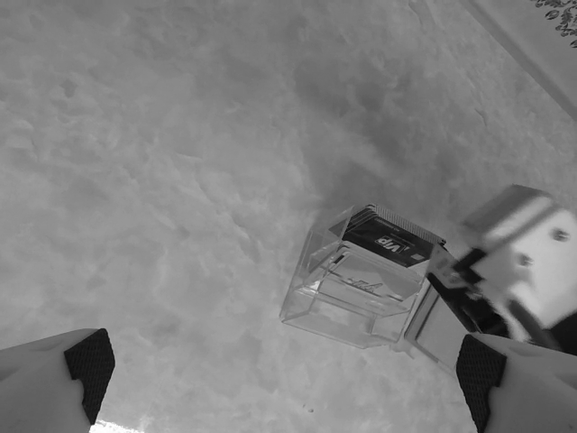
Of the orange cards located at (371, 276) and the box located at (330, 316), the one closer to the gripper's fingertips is the orange cards.
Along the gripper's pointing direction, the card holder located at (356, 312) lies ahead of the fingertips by 0.221 m.
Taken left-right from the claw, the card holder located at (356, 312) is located 0.075 m to the right.
